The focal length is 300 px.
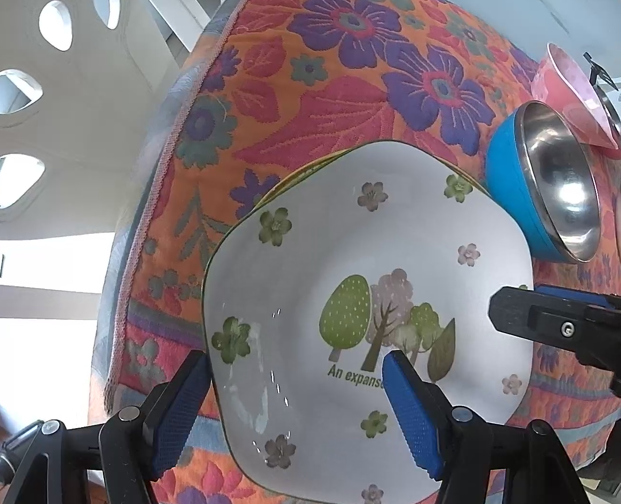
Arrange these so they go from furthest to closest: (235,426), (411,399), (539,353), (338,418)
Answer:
(539,353)
(338,418)
(235,426)
(411,399)

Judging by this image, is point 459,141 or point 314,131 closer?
point 314,131

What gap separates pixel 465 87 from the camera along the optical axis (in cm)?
20.9

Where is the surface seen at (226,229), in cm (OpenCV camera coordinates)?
(-4.5, -1.3, 15.3)

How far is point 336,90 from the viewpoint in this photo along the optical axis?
179 mm

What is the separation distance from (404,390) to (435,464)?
0.032 metres

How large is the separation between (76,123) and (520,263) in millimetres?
329

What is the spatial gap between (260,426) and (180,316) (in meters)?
0.070

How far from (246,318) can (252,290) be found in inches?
0.51

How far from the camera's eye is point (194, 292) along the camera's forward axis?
145mm

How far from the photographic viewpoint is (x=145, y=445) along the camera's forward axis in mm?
56

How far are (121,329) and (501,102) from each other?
35.8 cm

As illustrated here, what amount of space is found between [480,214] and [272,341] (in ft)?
0.436

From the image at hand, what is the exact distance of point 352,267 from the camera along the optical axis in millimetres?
153

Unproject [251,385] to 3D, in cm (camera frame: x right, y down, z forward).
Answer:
(-2.6, 6.0, 12.2)

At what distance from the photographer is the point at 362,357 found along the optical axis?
0.149 metres

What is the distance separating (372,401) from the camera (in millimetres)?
147

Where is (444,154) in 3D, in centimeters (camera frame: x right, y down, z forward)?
(9.7, -7.2, 19.1)

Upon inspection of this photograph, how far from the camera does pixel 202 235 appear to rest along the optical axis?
15.0 cm

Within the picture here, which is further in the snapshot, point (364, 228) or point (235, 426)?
point (364, 228)

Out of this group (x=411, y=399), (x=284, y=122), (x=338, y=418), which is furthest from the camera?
(x=284, y=122)

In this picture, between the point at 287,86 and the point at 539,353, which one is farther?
the point at 539,353

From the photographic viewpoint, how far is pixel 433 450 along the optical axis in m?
0.061
